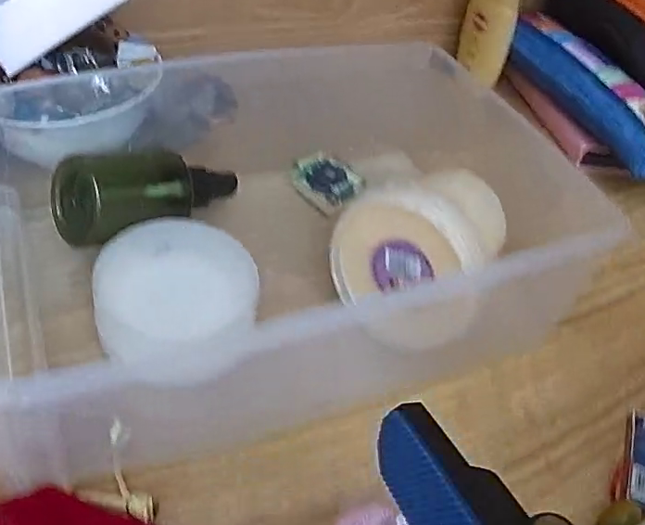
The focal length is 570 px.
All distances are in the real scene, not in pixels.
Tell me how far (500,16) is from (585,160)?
0.394 feet

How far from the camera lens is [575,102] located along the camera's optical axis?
37.9cm

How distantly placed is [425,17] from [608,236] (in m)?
0.278

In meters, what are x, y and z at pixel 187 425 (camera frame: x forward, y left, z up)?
(0.170, 0.041, -0.051)

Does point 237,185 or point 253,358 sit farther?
point 237,185

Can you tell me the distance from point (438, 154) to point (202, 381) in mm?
227

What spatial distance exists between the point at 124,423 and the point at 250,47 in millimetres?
296

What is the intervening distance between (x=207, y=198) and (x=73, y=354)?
102 mm

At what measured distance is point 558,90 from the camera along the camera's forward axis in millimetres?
389

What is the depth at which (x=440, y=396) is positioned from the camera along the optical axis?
0.238m

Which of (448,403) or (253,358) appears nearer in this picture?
(253,358)

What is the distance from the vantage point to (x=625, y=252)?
33.7 cm

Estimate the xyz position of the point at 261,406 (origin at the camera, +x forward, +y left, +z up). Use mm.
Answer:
(183, 19, -47)

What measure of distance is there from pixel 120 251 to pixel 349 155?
0.169 meters

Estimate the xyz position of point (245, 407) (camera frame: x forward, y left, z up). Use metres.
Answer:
(0.178, 0.024, -0.046)

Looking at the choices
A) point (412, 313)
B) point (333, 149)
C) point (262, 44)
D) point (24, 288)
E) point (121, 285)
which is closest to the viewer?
point (412, 313)

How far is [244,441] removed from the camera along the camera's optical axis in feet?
0.666

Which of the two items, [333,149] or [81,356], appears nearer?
[81,356]

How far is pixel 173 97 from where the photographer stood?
25.9 cm

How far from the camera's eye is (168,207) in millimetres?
242

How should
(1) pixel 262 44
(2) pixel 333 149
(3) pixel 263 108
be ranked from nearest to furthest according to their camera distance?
(3) pixel 263 108 → (2) pixel 333 149 → (1) pixel 262 44

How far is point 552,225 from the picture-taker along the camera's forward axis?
26.2cm

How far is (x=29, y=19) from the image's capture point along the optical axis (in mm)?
226
